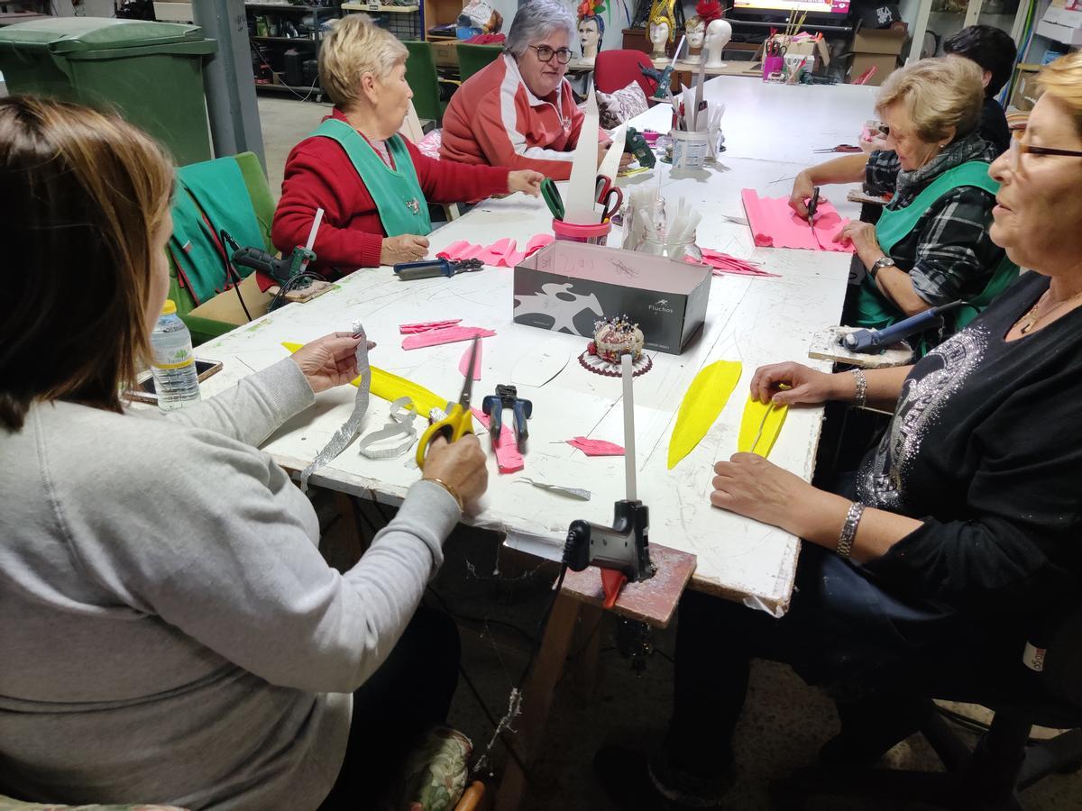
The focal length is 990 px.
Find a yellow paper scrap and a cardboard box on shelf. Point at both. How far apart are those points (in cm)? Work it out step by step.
Yellow paper scrap: at (394, 388), depth ≈ 167.8 cm
Cardboard box on shelf: at (610, 292), depth ≈ 180.6 cm
Difference across the image ≈ 41.5 cm
Depth difference = 180.6 − 167.8 = 12.8 cm
Straight-line distance = √(difference across the image² + depth difference²) = √(41.5² + 12.8²) = 43.4 cm
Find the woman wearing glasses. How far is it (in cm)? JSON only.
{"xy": [923, 200], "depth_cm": 216.2}
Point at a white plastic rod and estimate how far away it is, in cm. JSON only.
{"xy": [628, 426], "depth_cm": 124.6}
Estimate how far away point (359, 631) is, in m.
1.14
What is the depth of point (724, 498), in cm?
142.0
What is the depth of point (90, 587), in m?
1.00
